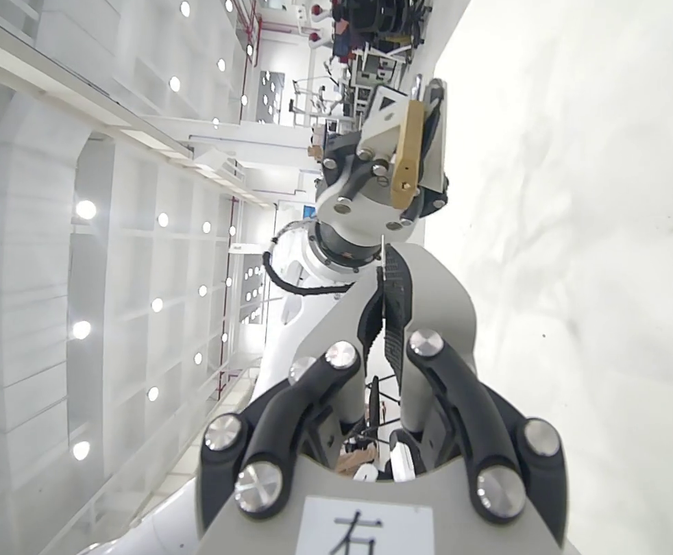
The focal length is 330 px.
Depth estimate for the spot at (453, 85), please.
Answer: 0.49 m.
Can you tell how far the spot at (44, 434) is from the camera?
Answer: 3.25 m.
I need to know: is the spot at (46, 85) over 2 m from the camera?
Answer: Yes.
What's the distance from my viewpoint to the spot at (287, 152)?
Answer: 5.22 m.
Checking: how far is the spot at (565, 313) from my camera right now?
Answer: 0.23 m.
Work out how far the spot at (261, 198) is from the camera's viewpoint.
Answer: 6.49 m.
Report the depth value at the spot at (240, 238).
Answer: 6.81 m.
